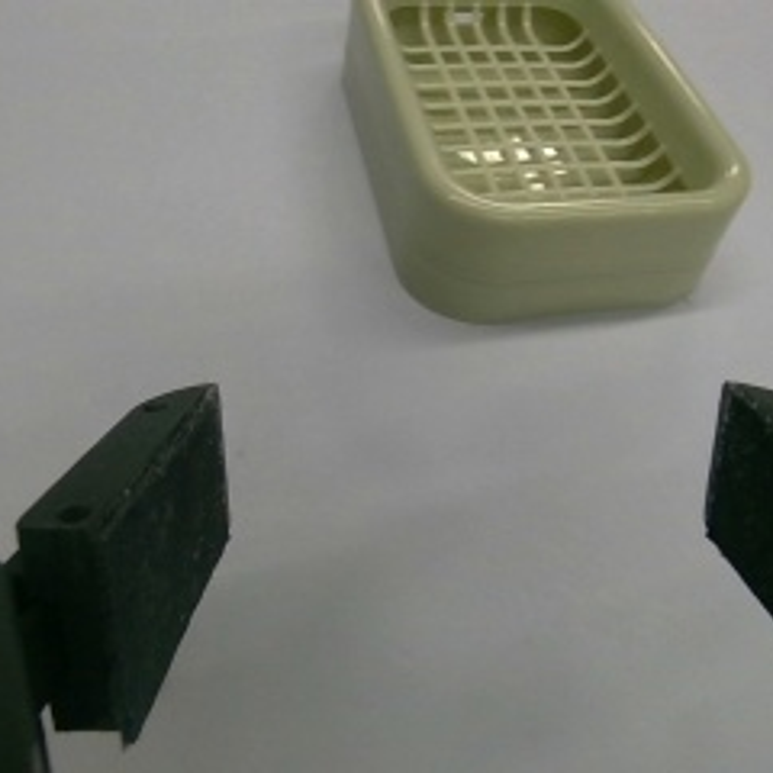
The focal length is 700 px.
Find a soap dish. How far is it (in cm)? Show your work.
Location: (555, 156)
Edge pixels: (365, 161), (745, 161)
Size in pixels = 745 - 365 = 380 px
Physical size ≈ 9.7 cm
Distance = focal length * physical size / size in pixels = 700 * 9.7 / 380 = 17.9 cm
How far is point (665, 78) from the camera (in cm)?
19.2
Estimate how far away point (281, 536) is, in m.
0.136
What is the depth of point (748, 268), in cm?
19.5
